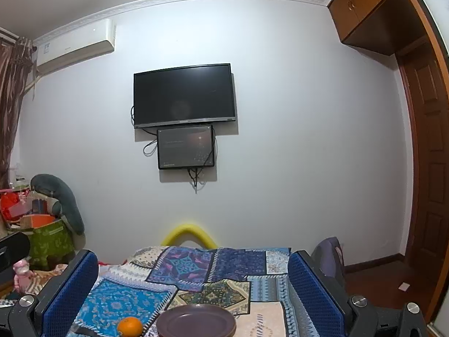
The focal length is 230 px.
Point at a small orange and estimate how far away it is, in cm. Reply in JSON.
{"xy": [129, 328], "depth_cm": 43.9}
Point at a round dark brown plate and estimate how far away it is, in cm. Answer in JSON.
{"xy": [187, 324], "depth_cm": 49.4}
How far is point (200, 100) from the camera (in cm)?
147.5
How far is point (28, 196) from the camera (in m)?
1.55
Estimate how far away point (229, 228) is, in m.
1.61
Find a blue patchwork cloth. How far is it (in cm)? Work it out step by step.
Pixel: (183, 267)
Endpoints: (158, 260), (207, 273)
Span in the image = sqrt((207 - 158)^2 + (273 - 260)^2) = 51 px
True span: about 19.1 cm
Distance = focal length * true span / span in the image = 230 * 19.1 / 51 = 86.1 cm
